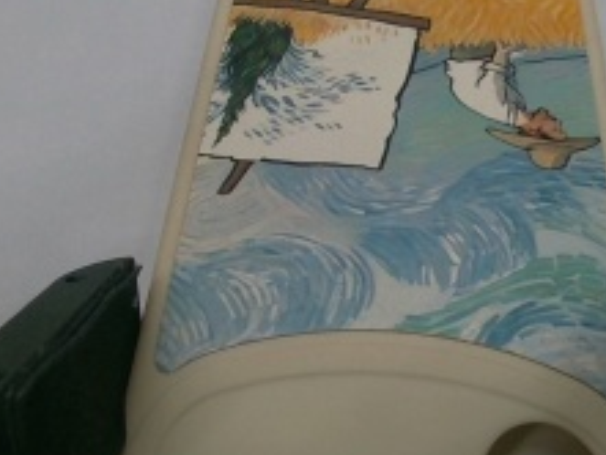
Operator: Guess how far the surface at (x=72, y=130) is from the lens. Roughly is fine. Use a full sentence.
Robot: The surface at (x=72, y=130) appears at a camera distance of 13 cm.
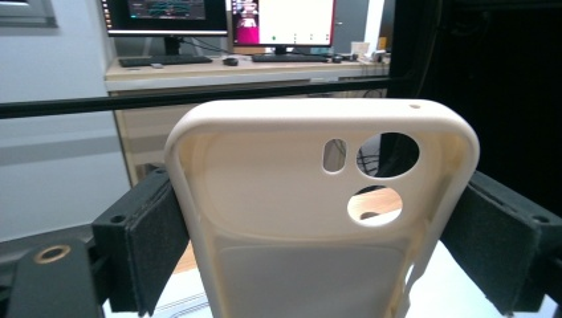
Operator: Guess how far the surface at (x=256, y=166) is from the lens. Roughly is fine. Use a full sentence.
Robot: The surface at (x=256, y=166) appears at a camera distance of 8 cm.
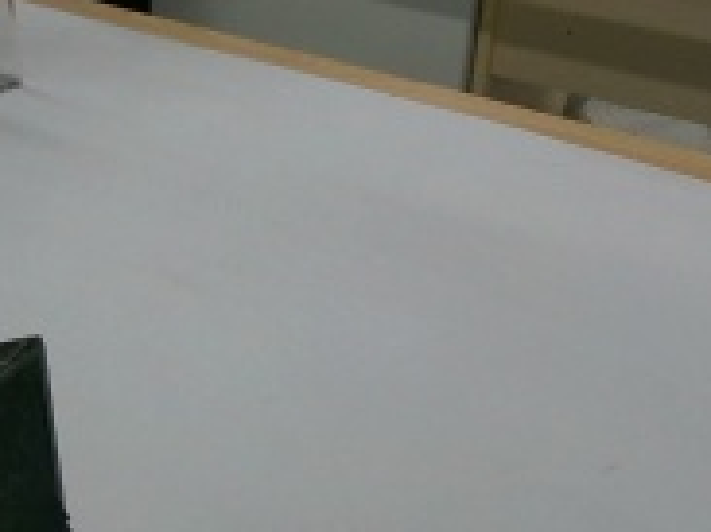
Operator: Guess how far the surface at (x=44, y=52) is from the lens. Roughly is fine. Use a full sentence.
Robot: The surface at (x=44, y=52) appears at a camera distance of 50 cm.
